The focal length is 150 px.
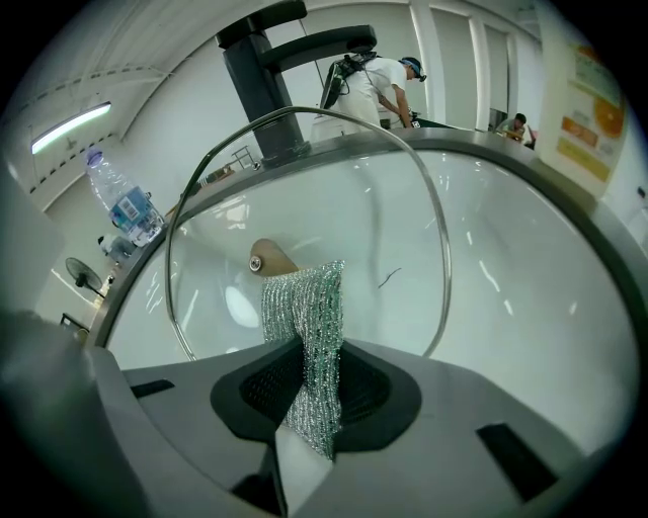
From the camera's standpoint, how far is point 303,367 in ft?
0.300

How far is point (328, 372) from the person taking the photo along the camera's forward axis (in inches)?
3.44

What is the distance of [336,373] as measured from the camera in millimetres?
87

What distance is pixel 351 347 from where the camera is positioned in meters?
0.085

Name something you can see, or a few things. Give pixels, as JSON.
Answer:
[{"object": "silver-green mesh scrubber", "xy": [304, 323]}, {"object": "lid", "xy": [345, 202]}, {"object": "knob", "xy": [267, 261]}]

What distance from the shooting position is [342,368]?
0.283 ft

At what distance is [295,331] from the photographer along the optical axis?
9.8 centimetres
